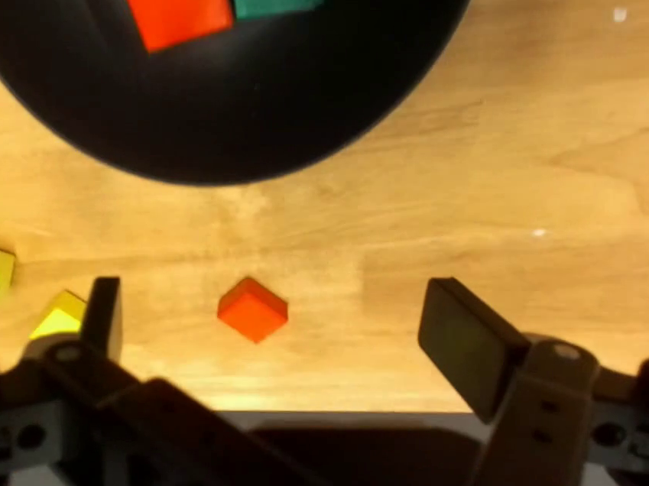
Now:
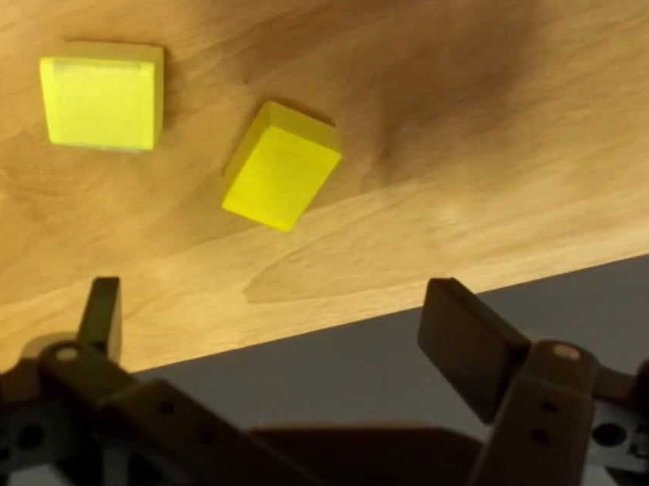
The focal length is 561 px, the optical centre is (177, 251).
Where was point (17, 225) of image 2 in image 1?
out of view
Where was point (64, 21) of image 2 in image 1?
out of view
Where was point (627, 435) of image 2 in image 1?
on the gripper
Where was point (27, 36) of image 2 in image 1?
out of view
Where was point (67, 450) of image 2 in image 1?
on the gripper
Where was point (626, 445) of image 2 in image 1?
on the gripper
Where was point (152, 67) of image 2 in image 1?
out of view
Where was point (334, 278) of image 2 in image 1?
hidden
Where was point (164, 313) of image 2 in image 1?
out of view
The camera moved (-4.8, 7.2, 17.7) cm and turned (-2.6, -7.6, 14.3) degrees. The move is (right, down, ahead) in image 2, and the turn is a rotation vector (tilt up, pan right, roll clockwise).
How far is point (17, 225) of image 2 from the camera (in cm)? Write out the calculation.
In image 1: out of view, so can't triangulate
Depth by eye ≈ 24.2 cm
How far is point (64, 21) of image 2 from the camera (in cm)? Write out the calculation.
In image 1: out of view, so can't triangulate
Depth by eye ≈ 18.0 cm
